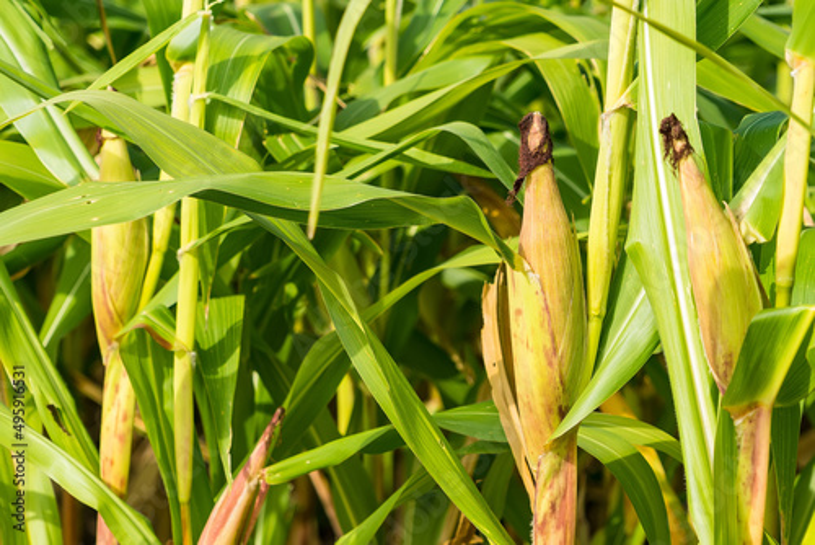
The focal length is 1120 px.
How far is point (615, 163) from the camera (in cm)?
92.2
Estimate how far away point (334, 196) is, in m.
0.878
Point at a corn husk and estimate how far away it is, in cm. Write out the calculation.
Location: (713, 263)
Opposite edges: (677, 119), (726, 387)
Size in the image = sqrt((726 - 677)^2 + (387 - 119)^2) = 272 px
Real size: about 20.5 cm
Depth = focal length * real size / size in the image = 1120 * 20.5 / 272 = 84.4 cm
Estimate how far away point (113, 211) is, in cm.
87.2
